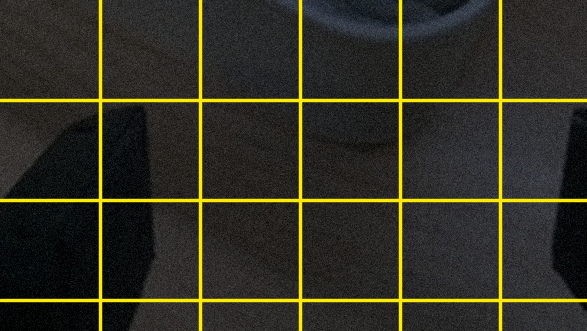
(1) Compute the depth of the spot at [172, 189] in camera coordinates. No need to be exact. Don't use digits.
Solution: twenty-one centimetres
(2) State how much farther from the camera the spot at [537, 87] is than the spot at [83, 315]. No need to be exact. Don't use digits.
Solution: fourteen centimetres
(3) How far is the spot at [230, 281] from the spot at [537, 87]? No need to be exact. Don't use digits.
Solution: ten centimetres
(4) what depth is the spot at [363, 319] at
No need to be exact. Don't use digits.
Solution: twenty centimetres
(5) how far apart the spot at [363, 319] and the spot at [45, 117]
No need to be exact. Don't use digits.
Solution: eleven centimetres
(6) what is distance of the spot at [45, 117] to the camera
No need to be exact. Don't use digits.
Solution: twenty-two centimetres
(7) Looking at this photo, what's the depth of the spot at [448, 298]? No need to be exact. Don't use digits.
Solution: twenty centimetres
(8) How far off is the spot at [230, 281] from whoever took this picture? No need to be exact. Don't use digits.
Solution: twenty centimetres
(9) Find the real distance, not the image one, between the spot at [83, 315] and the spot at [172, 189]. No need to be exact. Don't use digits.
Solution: thirteen centimetres
